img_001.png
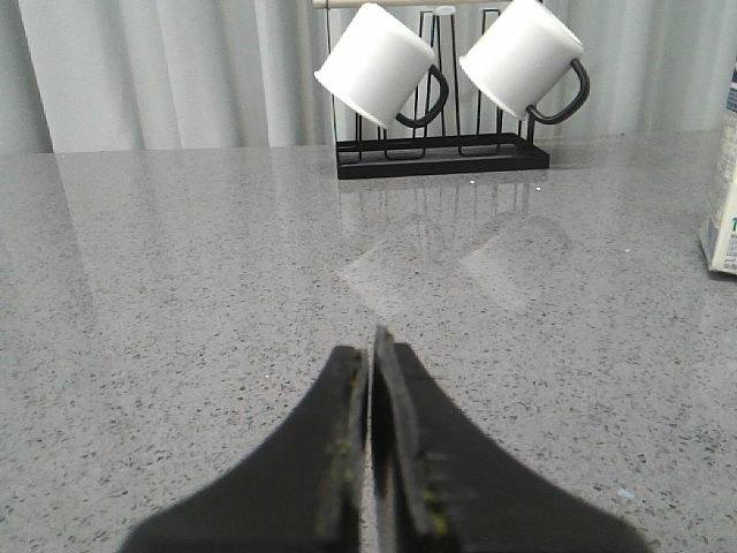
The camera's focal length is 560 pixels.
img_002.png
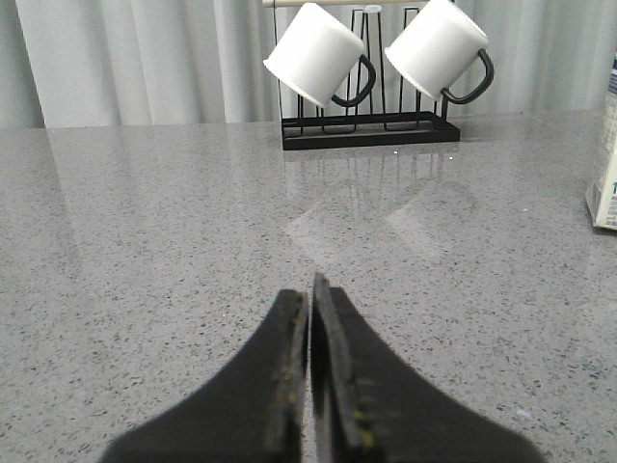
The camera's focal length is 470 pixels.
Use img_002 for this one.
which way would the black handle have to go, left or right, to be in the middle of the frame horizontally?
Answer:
Left.
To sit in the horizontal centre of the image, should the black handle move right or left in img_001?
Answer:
Left.
